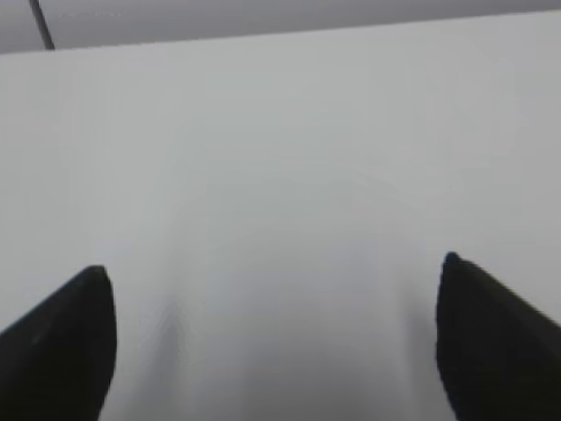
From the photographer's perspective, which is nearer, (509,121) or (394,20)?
(509,121)

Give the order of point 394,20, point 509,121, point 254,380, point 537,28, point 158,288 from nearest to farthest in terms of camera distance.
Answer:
point 254,380 → point 158,288 → point 509,121 → point 537,28 → point 394,20

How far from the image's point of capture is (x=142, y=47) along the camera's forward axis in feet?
0.888

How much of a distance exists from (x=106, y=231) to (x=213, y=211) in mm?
38

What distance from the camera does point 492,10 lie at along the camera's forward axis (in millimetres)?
317

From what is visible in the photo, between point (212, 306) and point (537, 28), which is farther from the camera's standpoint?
point (537, 28)

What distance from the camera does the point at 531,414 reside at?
0.082 meters

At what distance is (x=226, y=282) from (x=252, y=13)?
6.64 inches

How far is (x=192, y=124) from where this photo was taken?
0.766 ft

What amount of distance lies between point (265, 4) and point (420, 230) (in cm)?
16.0

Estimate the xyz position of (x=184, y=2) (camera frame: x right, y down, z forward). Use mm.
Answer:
(-49, -106, 284)

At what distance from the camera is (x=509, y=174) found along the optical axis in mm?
211

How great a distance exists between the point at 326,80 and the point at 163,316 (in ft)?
0.425

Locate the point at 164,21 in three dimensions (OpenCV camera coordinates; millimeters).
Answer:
(-60, -99, 290)

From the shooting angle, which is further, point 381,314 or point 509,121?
point 509,121

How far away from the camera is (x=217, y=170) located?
216 millimetres

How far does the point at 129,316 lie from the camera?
178 mm

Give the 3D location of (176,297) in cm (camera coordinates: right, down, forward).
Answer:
(-3.3, 2.8, 18.1)

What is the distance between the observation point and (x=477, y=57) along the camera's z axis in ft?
0.845

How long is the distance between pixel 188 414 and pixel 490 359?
9.2cm

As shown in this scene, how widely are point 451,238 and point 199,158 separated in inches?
3.90

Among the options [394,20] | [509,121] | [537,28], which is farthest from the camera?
[394,20]

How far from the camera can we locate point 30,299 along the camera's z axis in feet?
0.598
